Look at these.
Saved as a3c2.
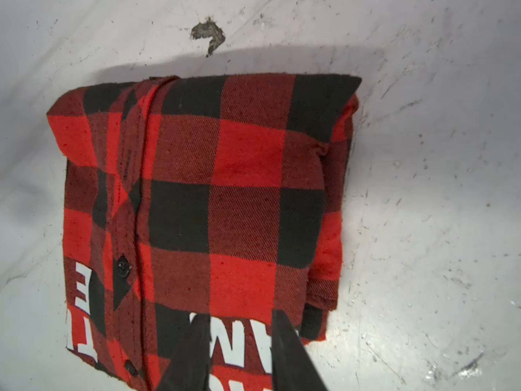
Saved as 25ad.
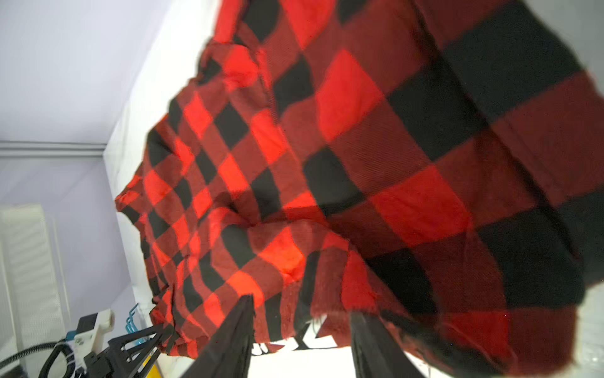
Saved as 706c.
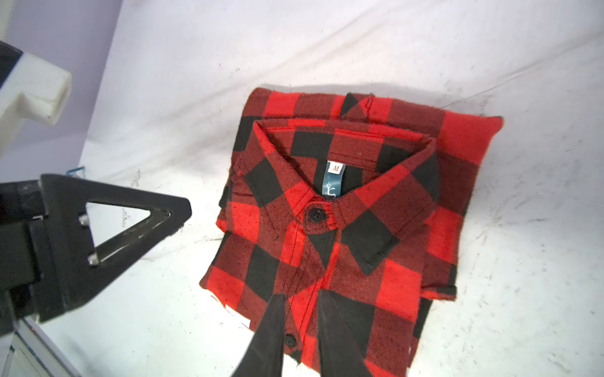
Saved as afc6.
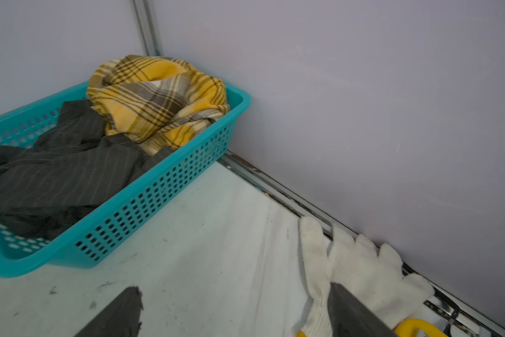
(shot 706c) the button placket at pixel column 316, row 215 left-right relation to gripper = right
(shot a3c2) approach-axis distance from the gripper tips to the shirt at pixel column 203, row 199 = 77 millimeters
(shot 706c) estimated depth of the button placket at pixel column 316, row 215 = 180 millimeters
